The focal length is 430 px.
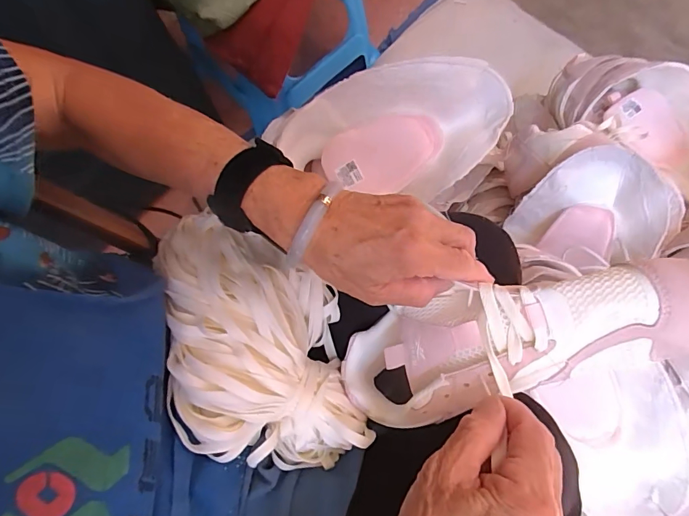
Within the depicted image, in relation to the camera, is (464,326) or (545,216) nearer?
(464,326)

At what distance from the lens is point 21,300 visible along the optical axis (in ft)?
0.83

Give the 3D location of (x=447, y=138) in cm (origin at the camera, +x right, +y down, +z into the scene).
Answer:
(10.7, -12.5, 44.8)

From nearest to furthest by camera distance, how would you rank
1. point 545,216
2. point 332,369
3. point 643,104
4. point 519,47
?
point 332,369, point 545,216, point 643,104, point 519,47

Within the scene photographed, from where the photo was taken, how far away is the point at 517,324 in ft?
0.88

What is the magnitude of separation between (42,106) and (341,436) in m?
0.30

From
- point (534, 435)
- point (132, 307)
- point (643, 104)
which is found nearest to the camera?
point (534, 435)

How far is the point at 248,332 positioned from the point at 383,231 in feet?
0.41

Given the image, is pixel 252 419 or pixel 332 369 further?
pixel 332 369

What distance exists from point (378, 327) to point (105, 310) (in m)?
0.20

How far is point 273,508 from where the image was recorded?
32.7 cm

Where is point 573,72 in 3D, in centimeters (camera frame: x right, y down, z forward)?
(33.4, -27.1, 62.9)

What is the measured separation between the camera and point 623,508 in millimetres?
403

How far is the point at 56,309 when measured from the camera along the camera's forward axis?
268mm

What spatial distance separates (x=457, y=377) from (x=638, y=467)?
0.886 feet

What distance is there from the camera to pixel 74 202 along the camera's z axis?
1.295 feet

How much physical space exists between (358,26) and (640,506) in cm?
77.8

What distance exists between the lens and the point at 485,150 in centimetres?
41.7

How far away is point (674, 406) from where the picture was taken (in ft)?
1.30

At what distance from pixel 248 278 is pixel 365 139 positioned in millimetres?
213

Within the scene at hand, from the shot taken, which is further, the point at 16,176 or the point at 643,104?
the point at 643,104

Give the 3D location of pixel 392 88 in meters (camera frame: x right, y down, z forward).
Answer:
(0.048, -0.170, 0.430)

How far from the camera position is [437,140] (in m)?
0.45
